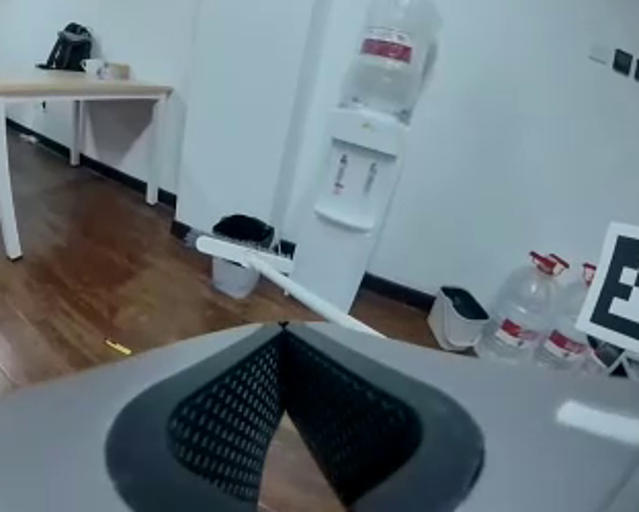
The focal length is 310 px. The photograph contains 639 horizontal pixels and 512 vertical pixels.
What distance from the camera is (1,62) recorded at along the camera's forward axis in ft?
5.795

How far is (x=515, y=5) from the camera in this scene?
900 mm

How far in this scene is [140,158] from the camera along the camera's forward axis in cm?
174.2

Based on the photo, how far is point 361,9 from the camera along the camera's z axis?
1.054m

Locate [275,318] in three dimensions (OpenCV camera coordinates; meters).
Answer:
(-0.179, 0.264, 1.307)

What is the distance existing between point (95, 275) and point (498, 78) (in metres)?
1.893

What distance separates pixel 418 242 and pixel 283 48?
3.474 ft

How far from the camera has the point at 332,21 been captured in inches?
43.49

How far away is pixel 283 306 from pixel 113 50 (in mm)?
1917

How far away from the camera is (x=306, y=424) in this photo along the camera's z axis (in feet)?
0.364

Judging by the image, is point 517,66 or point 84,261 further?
point 84,261

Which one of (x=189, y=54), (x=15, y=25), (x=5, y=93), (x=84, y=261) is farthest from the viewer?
(x=15, y=25)

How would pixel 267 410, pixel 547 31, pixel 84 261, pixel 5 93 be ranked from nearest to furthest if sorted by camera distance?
1. pixel 267 410
2. pixel 5 93
3. pixel 547 31
4. pixel 84 261

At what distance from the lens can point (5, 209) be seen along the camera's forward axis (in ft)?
2.910

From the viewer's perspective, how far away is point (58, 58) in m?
1.326

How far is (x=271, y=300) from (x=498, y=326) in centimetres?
98.4

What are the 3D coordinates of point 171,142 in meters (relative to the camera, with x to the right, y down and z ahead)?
(-0.889, -0.656, 1.621)

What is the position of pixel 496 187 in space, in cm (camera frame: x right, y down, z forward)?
(77.6, -26.4, 125.6)

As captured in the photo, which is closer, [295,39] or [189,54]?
[295,39]

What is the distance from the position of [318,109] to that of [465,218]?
834 mm

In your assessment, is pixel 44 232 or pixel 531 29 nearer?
pixel 531 29

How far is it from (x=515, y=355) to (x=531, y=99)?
3.495ft

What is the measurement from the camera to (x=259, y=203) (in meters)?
1.356
